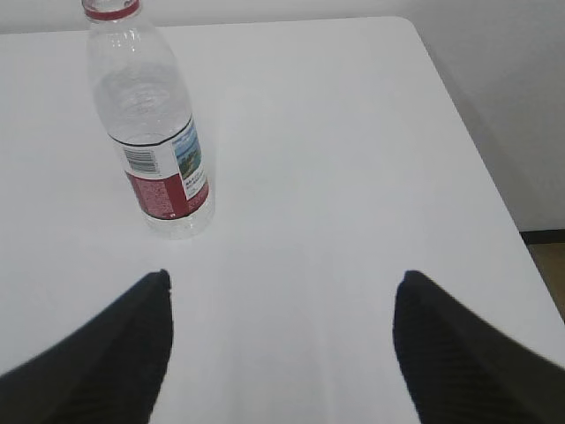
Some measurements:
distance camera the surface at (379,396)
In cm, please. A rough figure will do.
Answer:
31cm from the camera.
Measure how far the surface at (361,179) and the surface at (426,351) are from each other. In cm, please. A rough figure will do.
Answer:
I get 35cm.
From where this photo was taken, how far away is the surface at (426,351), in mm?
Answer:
96mm, roughly.
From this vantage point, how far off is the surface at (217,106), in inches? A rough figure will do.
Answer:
20in, roughly.
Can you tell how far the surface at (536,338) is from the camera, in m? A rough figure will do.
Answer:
The camera is 0.34m from the surface at (536,338).
